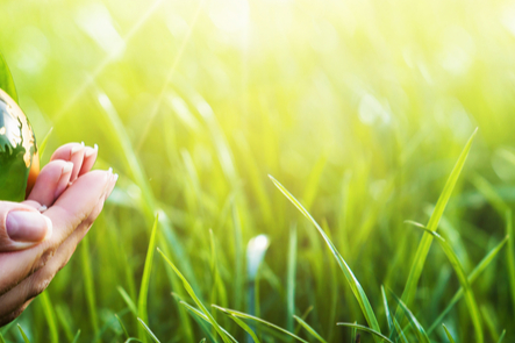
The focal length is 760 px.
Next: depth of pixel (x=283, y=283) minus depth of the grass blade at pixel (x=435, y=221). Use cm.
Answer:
12.0 centimeters
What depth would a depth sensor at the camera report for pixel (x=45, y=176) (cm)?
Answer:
36.2 centimeters
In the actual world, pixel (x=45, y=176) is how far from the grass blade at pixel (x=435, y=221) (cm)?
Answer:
20.2 centimeters
